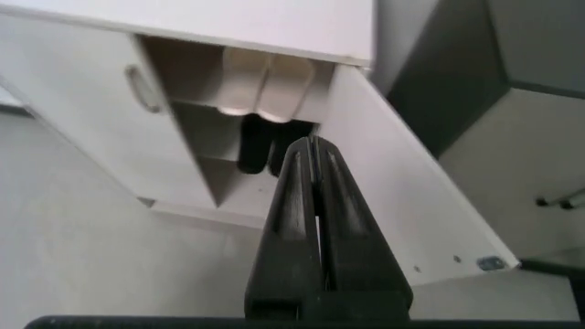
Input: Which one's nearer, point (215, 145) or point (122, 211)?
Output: point (215, 145)
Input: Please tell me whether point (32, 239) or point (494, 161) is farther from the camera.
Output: point (32, 239)
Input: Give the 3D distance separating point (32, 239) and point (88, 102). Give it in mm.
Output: 860 mm
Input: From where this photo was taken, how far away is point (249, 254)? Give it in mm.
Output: 1023 mm
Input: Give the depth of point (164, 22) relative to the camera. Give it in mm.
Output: 337 mm
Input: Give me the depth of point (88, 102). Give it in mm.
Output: 486 mm
